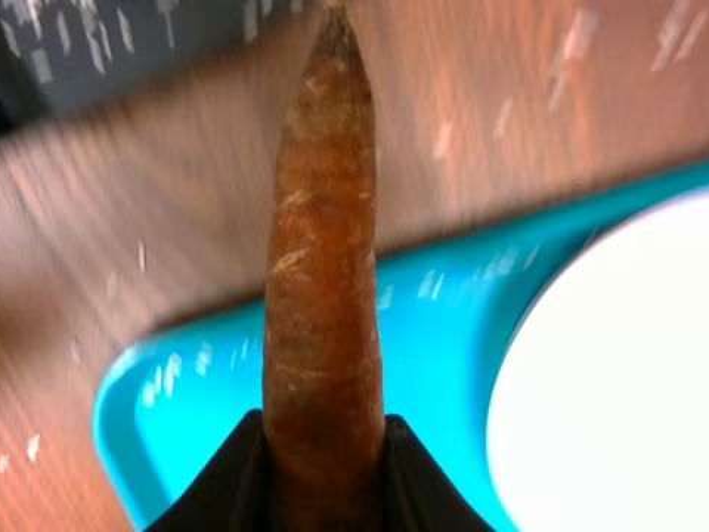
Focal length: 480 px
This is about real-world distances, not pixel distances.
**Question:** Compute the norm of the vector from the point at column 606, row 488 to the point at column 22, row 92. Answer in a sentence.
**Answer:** The distance from the point at column 606, row 488 to the point at column 22, row 92 is 12.5 inches.

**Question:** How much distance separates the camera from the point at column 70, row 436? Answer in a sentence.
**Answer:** The depth of the point at column 70, row 436 is 9.0 inches.

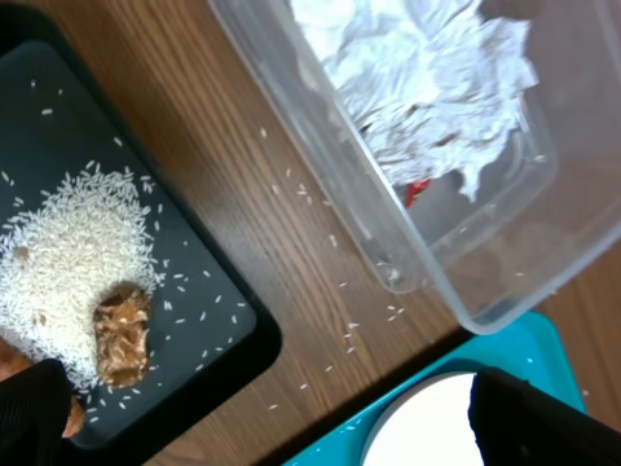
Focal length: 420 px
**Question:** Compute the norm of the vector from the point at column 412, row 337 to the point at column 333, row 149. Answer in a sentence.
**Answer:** The distance from the point at column 412, row 337 to the point at column 333, row 149 is 7.1 inches.

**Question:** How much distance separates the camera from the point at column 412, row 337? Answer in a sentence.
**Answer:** The depth of the point at column 412, row 337 is 14.9 inches.

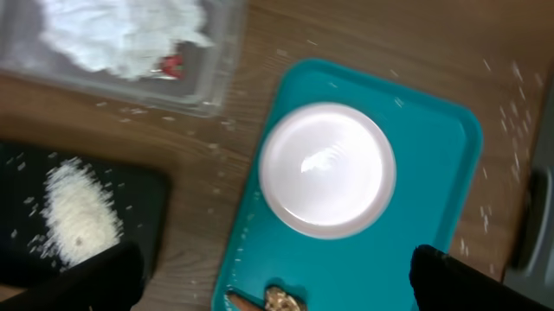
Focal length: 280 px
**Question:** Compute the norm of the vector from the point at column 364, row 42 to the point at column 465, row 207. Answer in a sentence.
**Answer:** The distance from the point at column 364, row 42 to the point at column 465, row 207 is 11.4 inches.

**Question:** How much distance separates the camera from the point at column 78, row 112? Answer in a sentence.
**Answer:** The depth of the point at column 78, row 112 is 15.8 inches.

